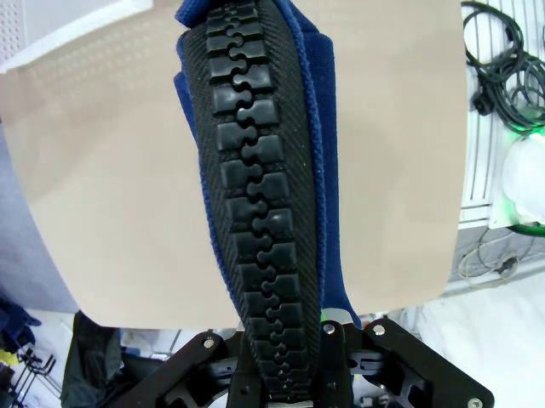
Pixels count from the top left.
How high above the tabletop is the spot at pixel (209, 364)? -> 256 millimetres.
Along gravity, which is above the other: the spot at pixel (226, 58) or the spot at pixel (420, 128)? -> The spot at pixel (226, 58).
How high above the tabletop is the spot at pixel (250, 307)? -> 266 millimetres.
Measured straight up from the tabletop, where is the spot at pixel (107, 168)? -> 0 millimetres.
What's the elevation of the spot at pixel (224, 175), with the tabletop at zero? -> 263 millimetres.
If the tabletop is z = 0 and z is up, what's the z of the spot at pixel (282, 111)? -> 260 millimetres.
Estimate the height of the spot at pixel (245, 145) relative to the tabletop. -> 262 millimetres.
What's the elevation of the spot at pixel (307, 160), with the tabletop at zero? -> 259 millimetres.
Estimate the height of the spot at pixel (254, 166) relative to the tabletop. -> 263 millimetres.
